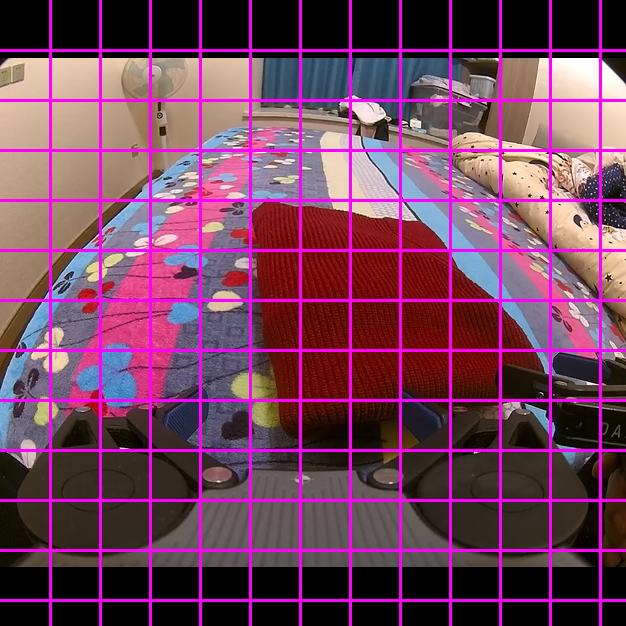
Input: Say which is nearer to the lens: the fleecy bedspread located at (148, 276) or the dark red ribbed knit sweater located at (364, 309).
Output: the dark red ribbed knit sweater
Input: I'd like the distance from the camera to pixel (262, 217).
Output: 0.36 m
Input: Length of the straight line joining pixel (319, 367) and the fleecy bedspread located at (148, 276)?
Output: 0.28 m
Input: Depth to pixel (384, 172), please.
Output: 0.86 m
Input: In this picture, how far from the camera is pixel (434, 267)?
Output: 0.27 m
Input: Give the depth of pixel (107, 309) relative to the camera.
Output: 0.30 m
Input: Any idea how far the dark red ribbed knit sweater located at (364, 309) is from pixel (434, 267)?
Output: 0.11 m
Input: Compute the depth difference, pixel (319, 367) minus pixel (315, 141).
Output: -0.92 m
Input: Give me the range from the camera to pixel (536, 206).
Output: 0.72 m
